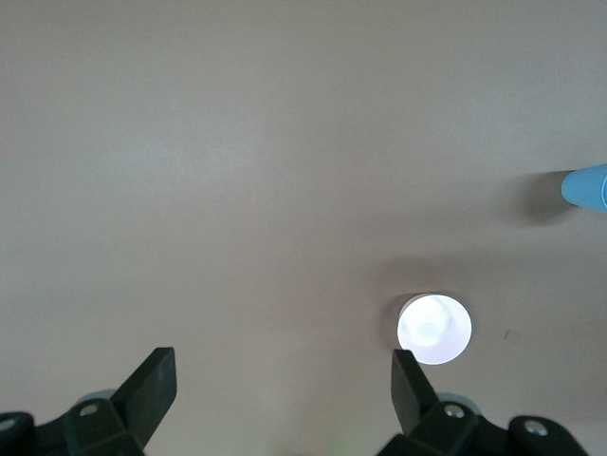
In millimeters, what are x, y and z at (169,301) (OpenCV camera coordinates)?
(-243, 123, 649)

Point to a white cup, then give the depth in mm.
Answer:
[433, 330], 635 mm

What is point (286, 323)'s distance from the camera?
0.65 metres

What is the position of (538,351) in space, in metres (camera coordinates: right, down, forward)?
(0.406, 0.209, 0.638)

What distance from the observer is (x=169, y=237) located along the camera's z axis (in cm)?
63.0

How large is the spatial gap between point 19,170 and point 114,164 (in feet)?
0.55

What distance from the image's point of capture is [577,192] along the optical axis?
549 mm

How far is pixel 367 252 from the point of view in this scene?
0.62 meters

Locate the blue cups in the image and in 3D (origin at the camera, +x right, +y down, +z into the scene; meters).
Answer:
(587,188), at (0.402, -0.062, 0.521)

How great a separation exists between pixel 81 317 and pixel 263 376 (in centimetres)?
34.7

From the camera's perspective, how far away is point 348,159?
0.60 m

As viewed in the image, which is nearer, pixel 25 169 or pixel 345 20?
pixel 345 20

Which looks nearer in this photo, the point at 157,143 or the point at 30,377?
the point at 157,143

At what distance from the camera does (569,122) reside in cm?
57.5

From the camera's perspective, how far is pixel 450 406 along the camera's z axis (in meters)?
0.11

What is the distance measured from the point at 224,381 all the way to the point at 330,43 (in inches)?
23.79

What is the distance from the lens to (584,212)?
596 millimetres

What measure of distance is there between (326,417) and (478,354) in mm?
295

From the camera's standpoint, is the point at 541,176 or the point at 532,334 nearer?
the point at 541,176
